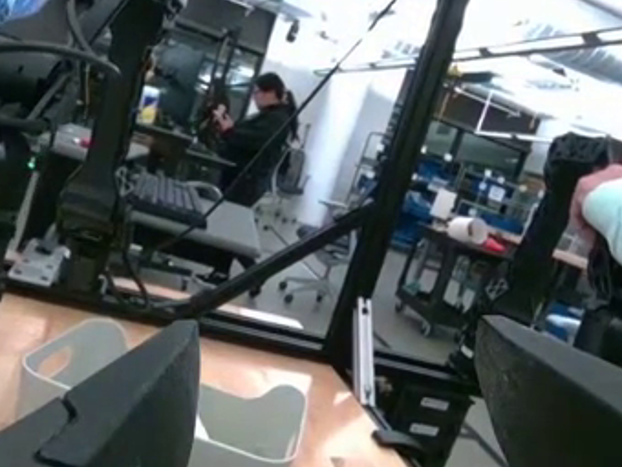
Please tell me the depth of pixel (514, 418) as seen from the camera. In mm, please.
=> 93 millimetres
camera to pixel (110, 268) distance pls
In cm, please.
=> 79.6 centimetres
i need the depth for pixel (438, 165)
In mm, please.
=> 5075 millimetres
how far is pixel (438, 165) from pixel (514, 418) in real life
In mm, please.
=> 5124 millimetres
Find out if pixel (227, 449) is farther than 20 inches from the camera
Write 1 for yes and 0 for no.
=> 0
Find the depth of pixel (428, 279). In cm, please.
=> 502.1 centimetres
